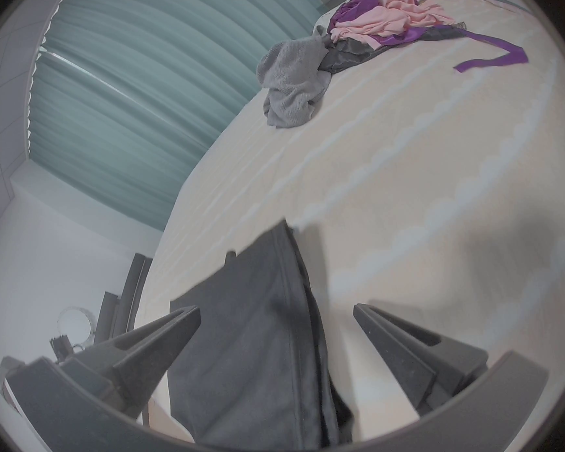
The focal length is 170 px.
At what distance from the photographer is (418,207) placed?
0.100 metres

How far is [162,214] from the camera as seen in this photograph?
2.011 meters

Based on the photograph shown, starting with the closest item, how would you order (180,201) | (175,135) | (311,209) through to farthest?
(311,209) < (180,201) < (175,135)

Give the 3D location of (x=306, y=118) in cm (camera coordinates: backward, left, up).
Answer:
(-25.3, -4.2, 17.8)

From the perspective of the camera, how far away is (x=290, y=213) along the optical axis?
0.620 feet

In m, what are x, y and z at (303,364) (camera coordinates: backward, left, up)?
(-0.099, -0.016, -0.097)

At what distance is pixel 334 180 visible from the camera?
165 mm

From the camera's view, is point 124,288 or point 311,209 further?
point 124,288

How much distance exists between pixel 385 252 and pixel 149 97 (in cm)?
183.6

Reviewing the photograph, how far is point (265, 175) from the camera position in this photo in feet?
0.890

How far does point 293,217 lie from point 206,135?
1606mm

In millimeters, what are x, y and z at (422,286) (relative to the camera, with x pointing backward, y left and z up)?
(-81, -84, -36)

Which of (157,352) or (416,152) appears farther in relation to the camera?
(416,152)

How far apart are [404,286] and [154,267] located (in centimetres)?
99.4

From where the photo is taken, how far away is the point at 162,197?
5.916 feet

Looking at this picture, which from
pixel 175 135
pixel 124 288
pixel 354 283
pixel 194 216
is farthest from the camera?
pixel 124 288

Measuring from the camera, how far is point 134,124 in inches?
42.69

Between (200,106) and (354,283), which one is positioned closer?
(354,283)

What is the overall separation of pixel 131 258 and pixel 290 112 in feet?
8.837

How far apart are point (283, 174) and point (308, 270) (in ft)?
0.476

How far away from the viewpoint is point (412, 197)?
4.15 inches

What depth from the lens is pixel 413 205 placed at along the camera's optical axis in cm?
10.3

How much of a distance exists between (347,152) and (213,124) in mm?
1561
